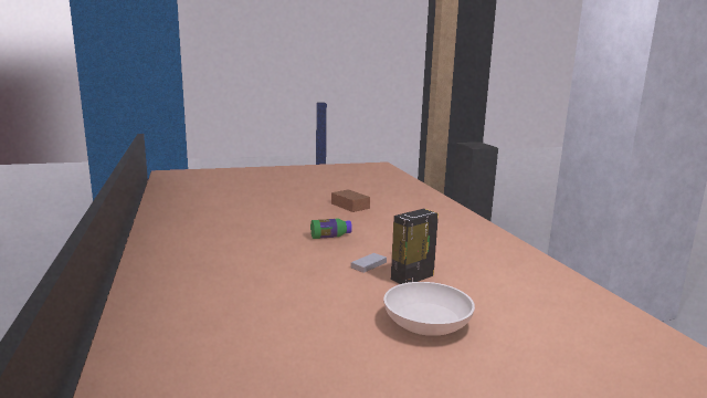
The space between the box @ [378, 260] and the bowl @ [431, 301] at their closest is 5.6 inches.
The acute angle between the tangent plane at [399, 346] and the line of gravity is 90°.
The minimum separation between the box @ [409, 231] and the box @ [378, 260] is 2.3 inches.
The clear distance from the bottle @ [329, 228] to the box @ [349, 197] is 6.8 inches.
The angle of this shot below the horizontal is 16°.
